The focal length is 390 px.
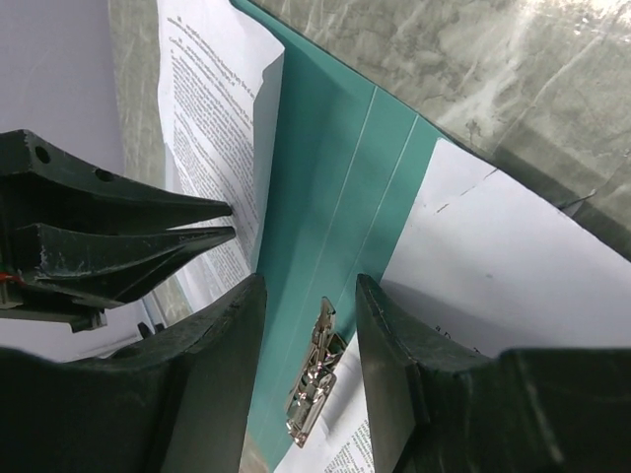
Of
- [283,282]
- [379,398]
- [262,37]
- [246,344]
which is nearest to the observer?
[379,398]

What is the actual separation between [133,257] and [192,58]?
0.144 metres

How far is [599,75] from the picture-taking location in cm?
8.1

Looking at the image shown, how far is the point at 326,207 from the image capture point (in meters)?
0.169

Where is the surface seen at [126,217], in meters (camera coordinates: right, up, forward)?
(-0.107, 0.010, 0.210)

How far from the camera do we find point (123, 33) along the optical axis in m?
0.392

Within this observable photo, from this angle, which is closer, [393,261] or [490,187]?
[490,187]

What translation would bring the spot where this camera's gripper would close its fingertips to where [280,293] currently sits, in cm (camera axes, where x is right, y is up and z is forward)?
(-1.9, -1.5, 7.5)

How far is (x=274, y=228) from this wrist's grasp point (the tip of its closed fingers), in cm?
7.1

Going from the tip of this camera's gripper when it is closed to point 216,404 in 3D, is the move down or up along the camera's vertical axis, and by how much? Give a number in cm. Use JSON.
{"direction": "down", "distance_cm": 1.8}

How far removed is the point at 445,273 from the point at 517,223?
3.0 cm

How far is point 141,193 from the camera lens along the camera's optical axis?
0.680 ft

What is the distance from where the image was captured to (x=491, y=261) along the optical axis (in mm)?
110

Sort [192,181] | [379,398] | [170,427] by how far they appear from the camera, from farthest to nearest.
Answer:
1. [192,181]
2. [379,398]
3. [170,427]

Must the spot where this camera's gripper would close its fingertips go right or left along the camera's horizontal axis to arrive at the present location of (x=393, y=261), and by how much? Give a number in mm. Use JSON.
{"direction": "right", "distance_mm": 31}

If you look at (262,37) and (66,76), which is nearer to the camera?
(262,37)

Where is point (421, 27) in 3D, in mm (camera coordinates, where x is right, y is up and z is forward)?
(29, 61, 113)

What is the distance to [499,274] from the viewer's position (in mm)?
109

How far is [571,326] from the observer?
0.096 meters

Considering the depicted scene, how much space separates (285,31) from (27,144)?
11.7cm

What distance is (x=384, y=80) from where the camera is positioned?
0.128m

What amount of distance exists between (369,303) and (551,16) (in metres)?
0.082

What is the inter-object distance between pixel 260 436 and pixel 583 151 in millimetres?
307

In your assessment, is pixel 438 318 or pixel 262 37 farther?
pixel 262 37

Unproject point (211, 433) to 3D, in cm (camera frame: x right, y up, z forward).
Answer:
(-2.3, -4.2, 8.1)

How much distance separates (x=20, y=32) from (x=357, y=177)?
48.6cm

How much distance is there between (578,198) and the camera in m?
0.089
